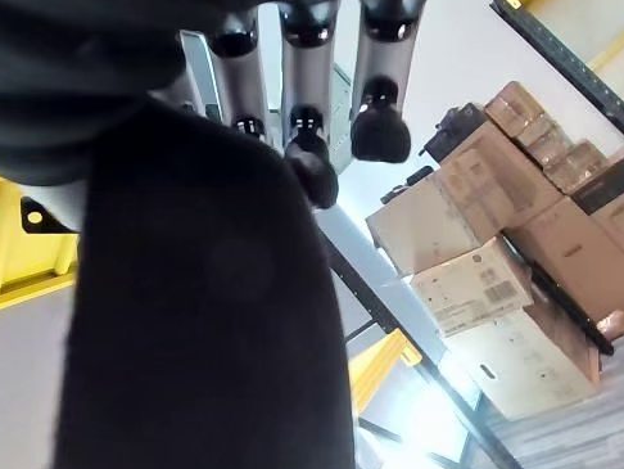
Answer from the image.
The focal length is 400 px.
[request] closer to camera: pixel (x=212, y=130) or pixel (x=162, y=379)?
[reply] pixel (x=162, y=379)
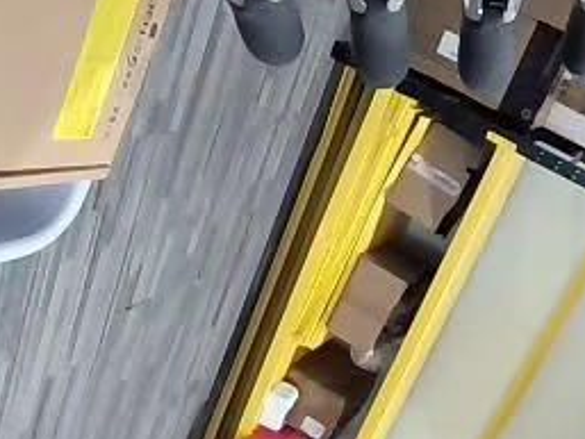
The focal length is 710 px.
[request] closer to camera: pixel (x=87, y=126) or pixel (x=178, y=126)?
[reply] pixel (x=87, y=126)
